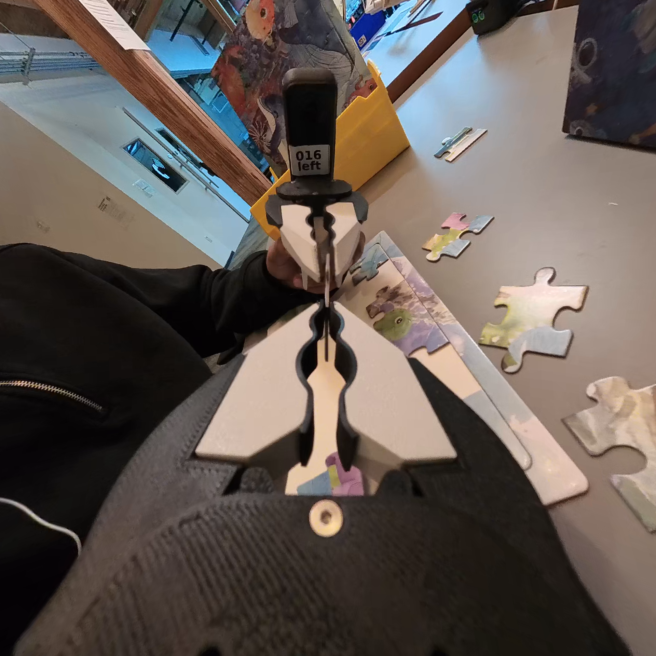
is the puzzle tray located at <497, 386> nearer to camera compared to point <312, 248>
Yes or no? Yes.
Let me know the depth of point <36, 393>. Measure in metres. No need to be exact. 0.26m.
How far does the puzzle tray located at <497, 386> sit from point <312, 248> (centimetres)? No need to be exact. 14cm.
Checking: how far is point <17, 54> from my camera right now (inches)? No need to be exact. 115in.
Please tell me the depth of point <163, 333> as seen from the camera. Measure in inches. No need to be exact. 15in.
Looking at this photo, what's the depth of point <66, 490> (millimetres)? 240mm.
